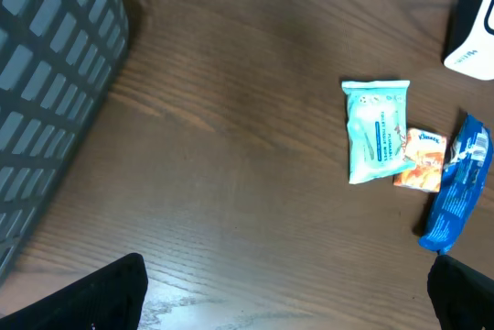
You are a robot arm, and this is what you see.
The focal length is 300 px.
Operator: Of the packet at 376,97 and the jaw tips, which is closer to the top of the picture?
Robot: the packet at 376,97
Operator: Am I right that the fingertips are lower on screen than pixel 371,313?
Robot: no
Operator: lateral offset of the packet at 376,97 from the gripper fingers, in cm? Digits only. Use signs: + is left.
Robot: -11.2
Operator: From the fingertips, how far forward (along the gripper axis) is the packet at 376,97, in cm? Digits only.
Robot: 29.8
